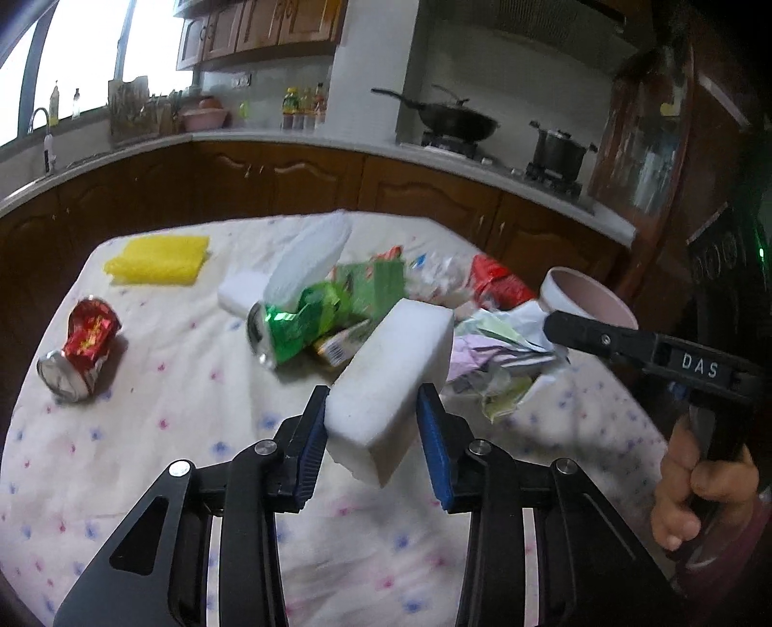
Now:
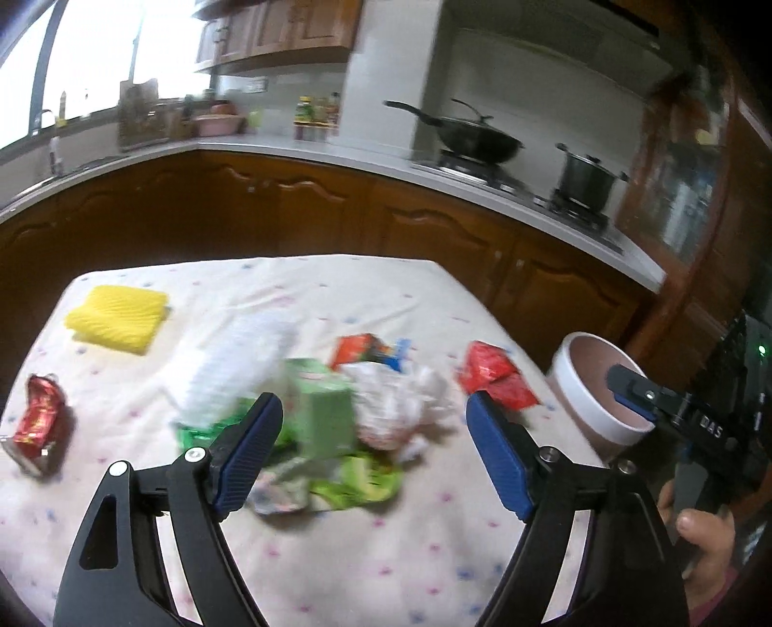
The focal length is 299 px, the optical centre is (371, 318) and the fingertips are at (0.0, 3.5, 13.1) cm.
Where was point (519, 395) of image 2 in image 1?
[517, 292]
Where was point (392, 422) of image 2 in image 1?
[428, 292]
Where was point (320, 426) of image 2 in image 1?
[379, 291]
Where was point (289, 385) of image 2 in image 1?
[347, 274]
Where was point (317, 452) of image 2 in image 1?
[377, 312]
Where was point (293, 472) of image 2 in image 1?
[357, 332]
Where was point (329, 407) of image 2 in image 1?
[388, 274]
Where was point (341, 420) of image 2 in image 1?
[396, 286]
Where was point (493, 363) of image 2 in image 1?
[493, 268]
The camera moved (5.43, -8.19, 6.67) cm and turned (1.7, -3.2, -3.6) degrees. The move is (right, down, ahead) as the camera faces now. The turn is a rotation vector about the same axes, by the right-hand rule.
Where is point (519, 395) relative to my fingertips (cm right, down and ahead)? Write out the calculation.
Same point in image 1: (517, 292)
Lens distortion: too large to triangulate
Depth ≈ 24.7 cm
Right of the camera ≈ 13.8 cm
Down from the camera ≈ 7.2 cm
From the fingertips = (right, down, depth) − fingertips = (13.8, 7.2, 24.7) − (0.0, 3.5, 13.1) = (13.8, 3.7, 11.6) cm
Would closing now pinch that exact spot? no
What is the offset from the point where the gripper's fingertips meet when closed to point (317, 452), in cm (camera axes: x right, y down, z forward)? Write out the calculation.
Same point in image 1: (377, 312)
Lens distortion: too large to triangulate
Depth ≈ 17.4 cm
Right of the camera ≈ -3.4 cm
Down from the camera ≈ 8.5 cm
From the fingertips = (right, down, depth) − fingertips = (-3.4, 8.5, 17.4) − (0.0, 3.5, 13.1) = (-3.4, 5.0, 4.3) cm
Would closing now pinch that exact spot? no
